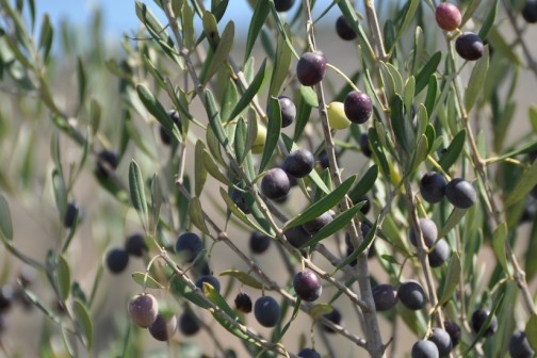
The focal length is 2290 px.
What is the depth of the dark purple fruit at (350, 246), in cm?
126.0
